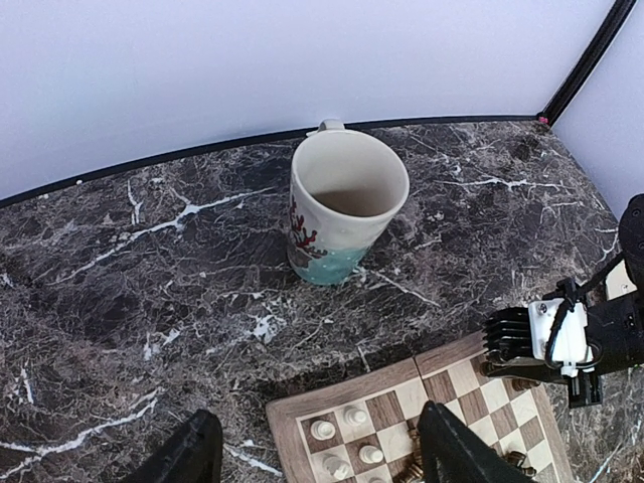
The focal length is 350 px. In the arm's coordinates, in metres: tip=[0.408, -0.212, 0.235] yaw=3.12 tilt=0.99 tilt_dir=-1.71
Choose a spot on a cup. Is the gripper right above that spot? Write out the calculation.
Cup: pixel (349, 181)
Where the gripper would land: (280, 433)
Gap right in the picture ≈ 0.051 m
Gap up in the picture ≈ 0.211 m
Picture right, in the arm's axes = (cos(yaw), sin(yaw)) = (cos(3.12), sin(3.12)) = (-1.000, 0.022)
Picture up, in the arm's axes = (-sin(yaw), cos(yaw)) = (-0.022, -1.000)
Move = gap right * picture right + gap up * picture up = 0.051 * (-1.000, 0.022) + 0.211 * (-0.022, -1.000) = (-0.056, -0.210) m
Target = tip + move = (0.408, -0.212) + (-0.056, -0.210) = (0.352, -0.422) m
Length of the move = sqrt((-0.056)^2 + (-0.210)^2) = 0.217 m
Lined up (within 0.02 m)? 0.217 >= 0.02, so no
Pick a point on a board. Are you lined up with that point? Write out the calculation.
Board: pixel (510, 420)
Where the gripper would land: (280, 433)
Gap right in the picture ≈ 0.230 m
Gap up in the picture ≈ -0.007 m, ignoring height (the point only appears above the landing spot because of the viewpoint)
Picture right, in the arm's axes = (cos(yaw), sin(yaw)) = (cos(3.12), sin(3.12)) = (-1.000, 0.022)
Picture up, in the arm's axes = (-sin(yaw), cos(yaw)) = (-0.022, -1.000)
Move = gap right * picture right + gap up * picture up = 0.230 * (-1.000, 0.022) + (-0.007) * (-0.022, -1.000) = (-0.230, 0.012) m
Target = tip + move = (0.408, -0.212) + (-0.230, 0.012) = (0.178, -0.200) m
Length of the move = sqrt((-0.230)^2 + 0.012^2) = 0.230 m
Lined up (within 0.02 m)? 0.230 >= 0.02, so no
